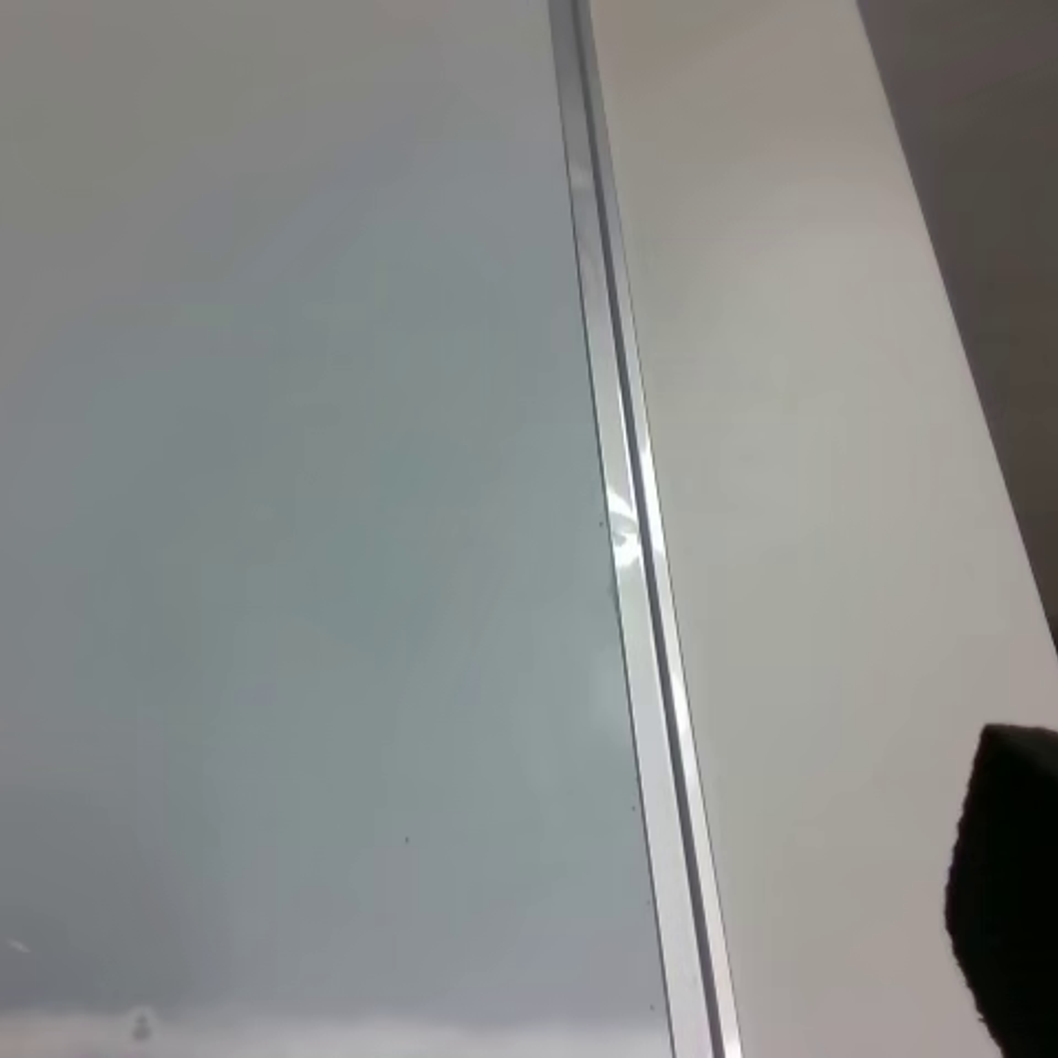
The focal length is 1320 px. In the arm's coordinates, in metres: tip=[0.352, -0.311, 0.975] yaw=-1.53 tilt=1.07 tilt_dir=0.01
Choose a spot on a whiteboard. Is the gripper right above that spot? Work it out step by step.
Whiteboard: at (137, 494)
Where the gripper would land: below the image
Offset right in the image ≈ -0.067 m
Offset up in the image ≈ 0.230 m
Image right, in the arm's axes = (cos(yaw), sin(yaw)) = (cos(-1.53), sin(-1.53)) = (0.041, -0.999)
Image up, in the arm's axes = (-sin(yaw), cos(yaw)) = (0.999, 0.041)
Move = offset right × image right + offset up × image up = -0.067 × (0.041, -0.999) + 0.230 × (0.999, 0.041) = (0.227, 0.076) m
Goal = tip + move = (0.352, -0.311) + (0.227, 0.076) = (0.579, -0.235) m
Length of the move = √(0.227² + 0.076²) = 0.239 m
Lined up (within 0.02 m)? 0.239 ≥ 0.02, so no
